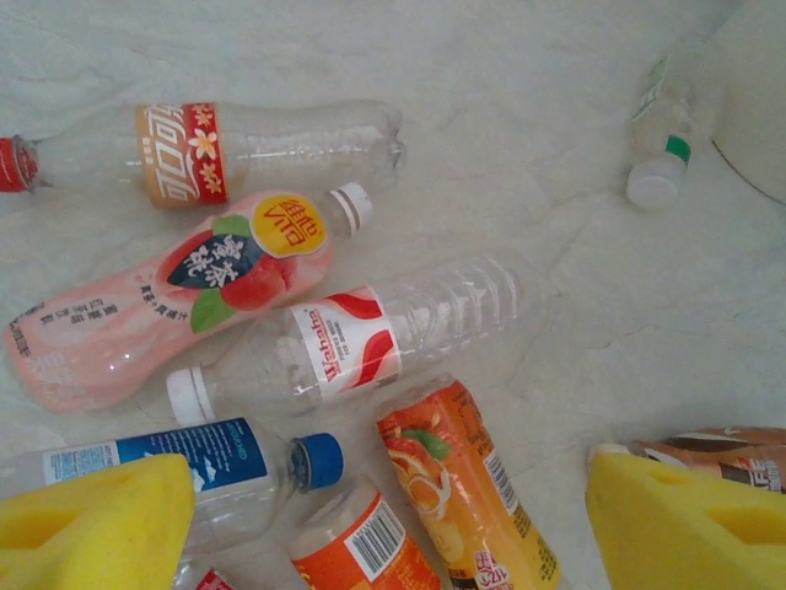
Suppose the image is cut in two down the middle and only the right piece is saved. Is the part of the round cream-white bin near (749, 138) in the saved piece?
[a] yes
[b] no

[a]

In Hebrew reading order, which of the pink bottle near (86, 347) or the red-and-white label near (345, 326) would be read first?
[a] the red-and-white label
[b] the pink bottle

[a]

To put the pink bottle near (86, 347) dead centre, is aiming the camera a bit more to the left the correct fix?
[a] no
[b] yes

[b]

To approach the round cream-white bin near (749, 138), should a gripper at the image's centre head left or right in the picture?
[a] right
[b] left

[a]

